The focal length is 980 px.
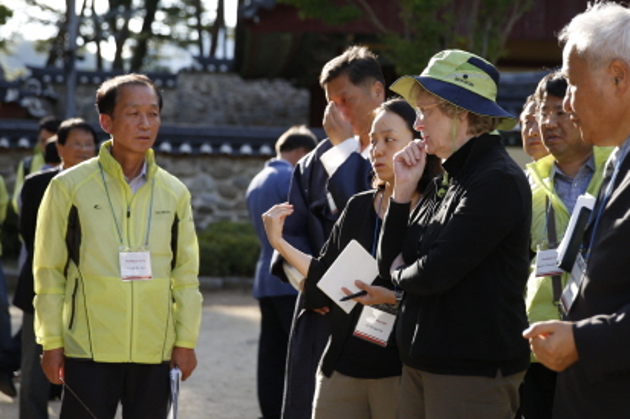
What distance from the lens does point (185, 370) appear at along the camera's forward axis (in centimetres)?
400

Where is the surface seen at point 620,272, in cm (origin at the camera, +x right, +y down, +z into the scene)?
(70, 15, 222)

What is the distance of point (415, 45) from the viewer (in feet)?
36.5

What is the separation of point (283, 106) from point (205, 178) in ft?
38.0

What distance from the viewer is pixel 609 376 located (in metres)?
2.22

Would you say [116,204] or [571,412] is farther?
[116,204]

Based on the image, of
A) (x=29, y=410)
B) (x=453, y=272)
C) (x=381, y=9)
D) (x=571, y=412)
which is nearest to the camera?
(x=571, y=412)

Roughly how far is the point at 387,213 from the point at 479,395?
2.26 ft

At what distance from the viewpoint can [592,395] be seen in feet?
7.40

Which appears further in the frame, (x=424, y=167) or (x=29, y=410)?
(x=29, y=410)

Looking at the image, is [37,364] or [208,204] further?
[208,204]

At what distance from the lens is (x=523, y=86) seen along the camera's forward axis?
1691cm

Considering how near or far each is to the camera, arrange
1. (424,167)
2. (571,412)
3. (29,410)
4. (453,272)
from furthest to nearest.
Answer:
(29,410) > (424,167) > (453,272) > (571,412)

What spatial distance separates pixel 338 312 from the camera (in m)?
3.55

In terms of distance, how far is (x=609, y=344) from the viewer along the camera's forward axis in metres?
2.13

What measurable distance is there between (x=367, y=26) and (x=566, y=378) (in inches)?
583

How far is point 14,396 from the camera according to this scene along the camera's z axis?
7.41m

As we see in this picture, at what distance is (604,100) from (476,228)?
0.69m

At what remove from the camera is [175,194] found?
13.3 ft

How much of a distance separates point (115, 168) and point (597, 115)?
2.16 meters

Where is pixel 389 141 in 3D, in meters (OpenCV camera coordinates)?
(0.27, -0.25, 3.59)

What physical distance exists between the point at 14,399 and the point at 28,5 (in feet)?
74.2

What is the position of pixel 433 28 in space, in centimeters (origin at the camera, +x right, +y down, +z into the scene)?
(132, -202, 1082)
